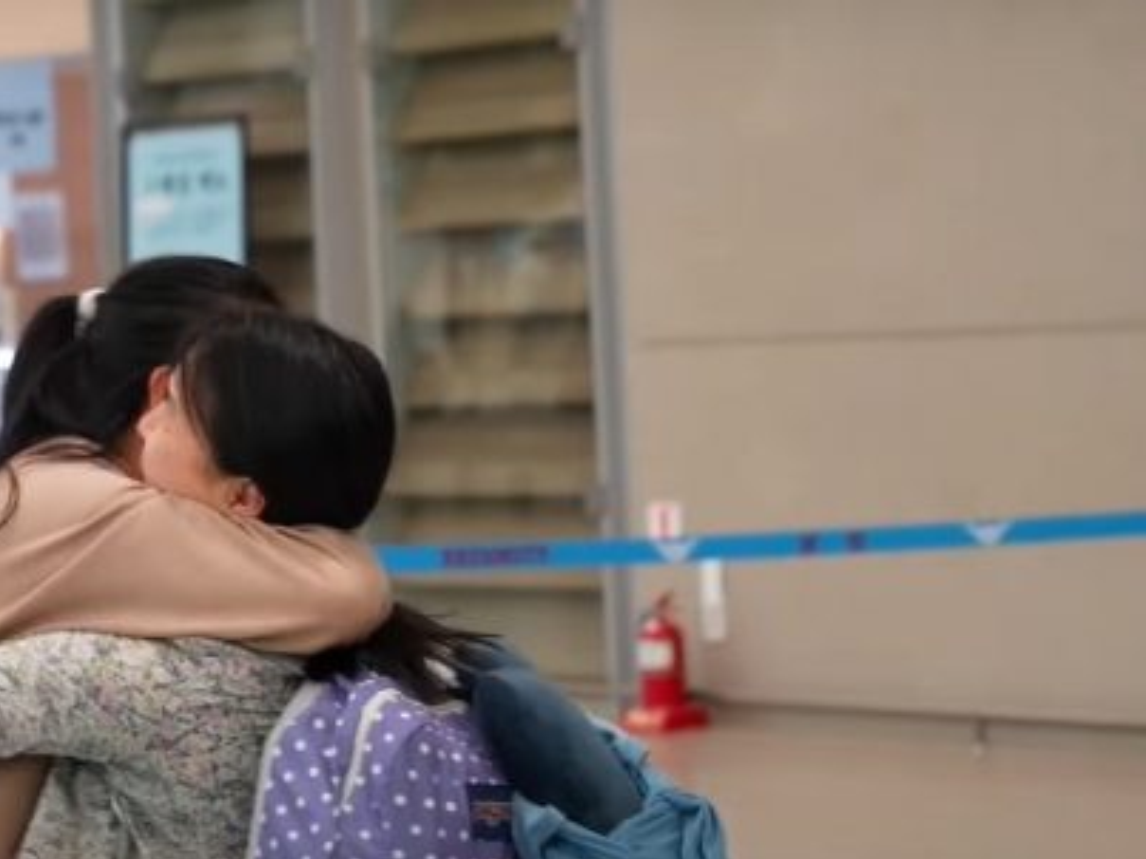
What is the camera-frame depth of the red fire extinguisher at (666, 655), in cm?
835.9
